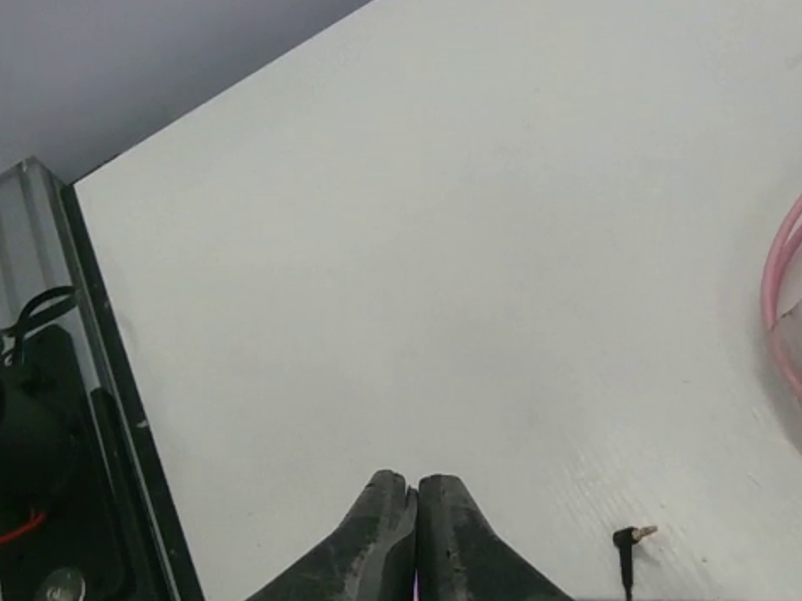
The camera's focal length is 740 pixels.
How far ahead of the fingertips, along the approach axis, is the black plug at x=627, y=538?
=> 74 millimeters forward.
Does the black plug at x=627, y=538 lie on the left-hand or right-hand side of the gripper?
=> Right, that's it.
